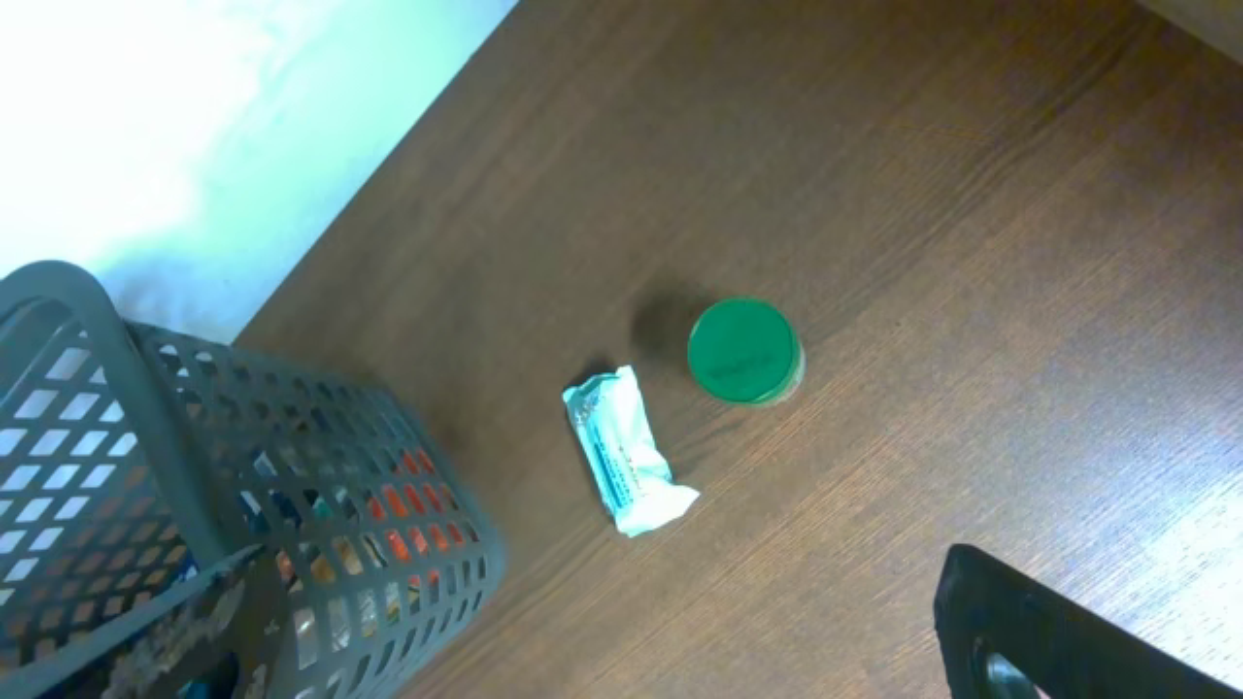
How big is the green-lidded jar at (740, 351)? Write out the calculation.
Real span ≈ 6.9 cm
Opposite edges: (688, 351), (801, 351)
Span in the image = 801 - 688 = 113 px
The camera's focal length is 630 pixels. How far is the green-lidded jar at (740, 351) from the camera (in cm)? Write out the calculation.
Depth = focal length × real span / span in the image = 630 × 6.9 / 113 = 38.5 cm
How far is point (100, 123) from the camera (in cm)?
43.4
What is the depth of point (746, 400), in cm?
38.5
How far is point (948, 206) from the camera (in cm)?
43.6
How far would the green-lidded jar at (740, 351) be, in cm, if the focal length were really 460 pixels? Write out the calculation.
Depth = focal length × real span / span in the image = 460 × 6.9 / 113 = 28.1 cm
